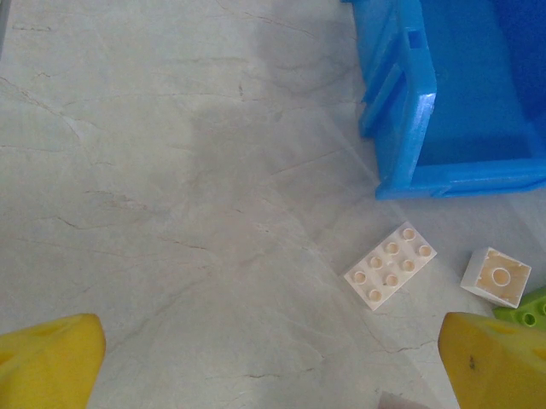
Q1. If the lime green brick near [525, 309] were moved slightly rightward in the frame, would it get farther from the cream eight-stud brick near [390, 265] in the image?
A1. yes

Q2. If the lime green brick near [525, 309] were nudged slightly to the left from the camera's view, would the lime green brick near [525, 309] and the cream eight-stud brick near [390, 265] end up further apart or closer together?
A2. closer together

